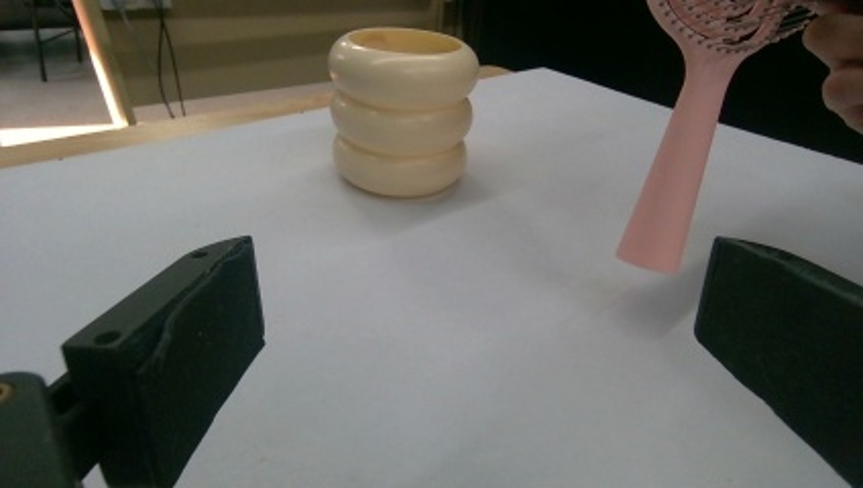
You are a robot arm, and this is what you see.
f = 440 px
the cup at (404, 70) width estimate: 10 centimetres
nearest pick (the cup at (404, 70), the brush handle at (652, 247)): the brush handle
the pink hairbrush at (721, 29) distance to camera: 20 centimetres
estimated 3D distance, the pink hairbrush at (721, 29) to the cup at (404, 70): 16 centimetres
